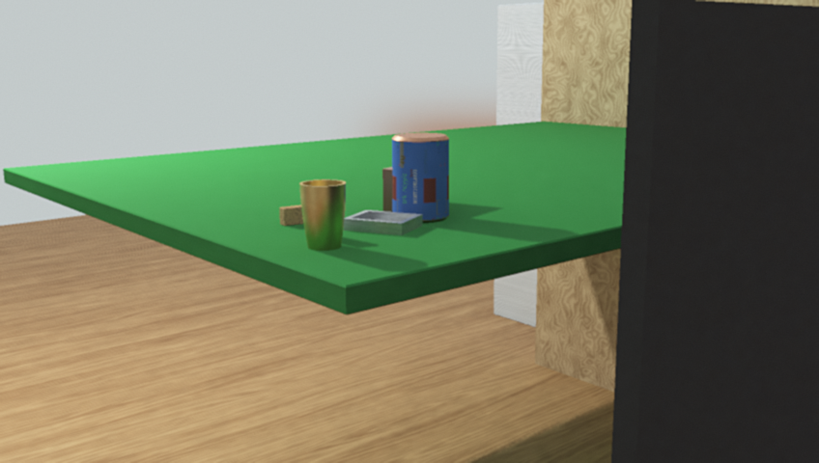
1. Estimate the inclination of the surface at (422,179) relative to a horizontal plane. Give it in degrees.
90°
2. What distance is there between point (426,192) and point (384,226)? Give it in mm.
85 mm
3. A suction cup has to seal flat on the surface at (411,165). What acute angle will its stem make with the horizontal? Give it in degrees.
0°
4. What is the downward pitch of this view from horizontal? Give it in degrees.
12°
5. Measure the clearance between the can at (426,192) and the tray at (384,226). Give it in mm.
8 mm
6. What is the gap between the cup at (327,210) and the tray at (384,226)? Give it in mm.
69 mm
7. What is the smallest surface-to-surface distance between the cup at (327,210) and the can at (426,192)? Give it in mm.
137 mm
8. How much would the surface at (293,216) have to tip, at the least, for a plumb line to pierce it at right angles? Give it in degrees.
90°
